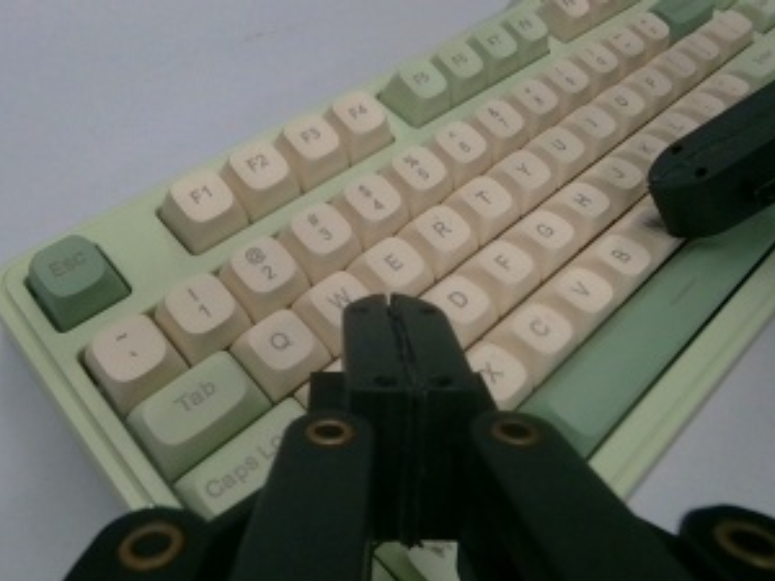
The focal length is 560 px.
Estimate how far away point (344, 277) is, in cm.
14.5
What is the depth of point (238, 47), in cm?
25.6
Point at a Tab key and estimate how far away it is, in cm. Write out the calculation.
Position in the image: (195, 401)
Edge pixels: (148, 450), (247, 375)
Apparent size = √((247 − 148)² + (450 − 375)²) = 124 px
Physical size ≈ 2.6 cm
Distance from the camera = focal length × physical size / apparent size = 560 × 2.6 / 124 = 11.7 cm
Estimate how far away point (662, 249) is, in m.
0.159
